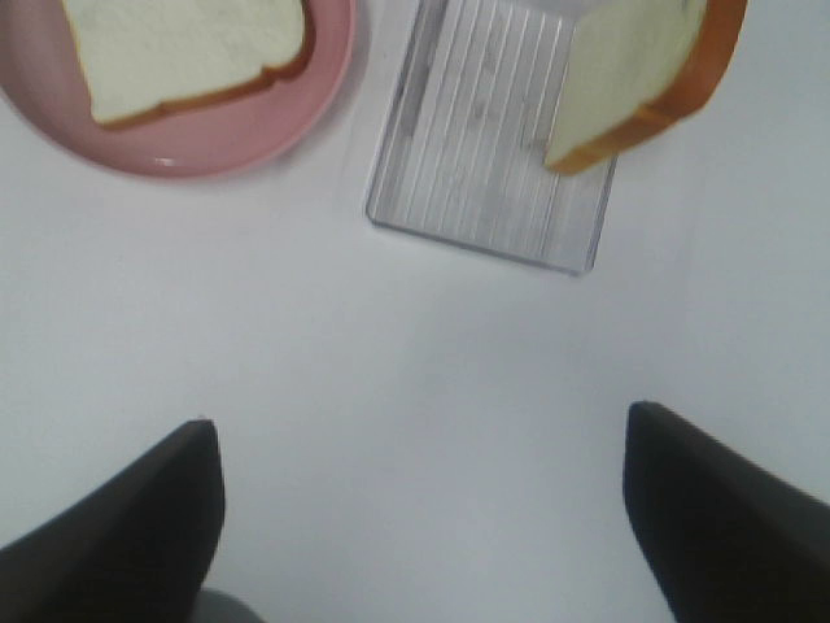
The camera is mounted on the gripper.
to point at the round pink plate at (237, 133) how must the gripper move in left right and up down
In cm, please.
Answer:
left by 10 centimetres; up by 2 centimetres
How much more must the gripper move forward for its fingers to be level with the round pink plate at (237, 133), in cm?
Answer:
about 30 centimetres
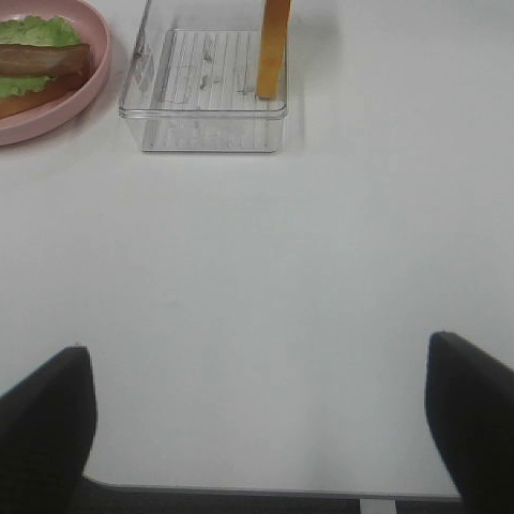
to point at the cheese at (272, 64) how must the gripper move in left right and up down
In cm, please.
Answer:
right by 2 centimetres; up by 5 centimetres
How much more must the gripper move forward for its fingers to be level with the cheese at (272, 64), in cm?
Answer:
about 37 centimetres
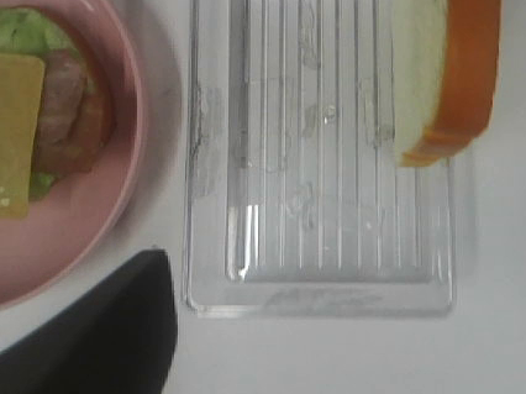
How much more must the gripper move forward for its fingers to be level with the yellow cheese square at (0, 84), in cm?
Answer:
about 21 centimetres
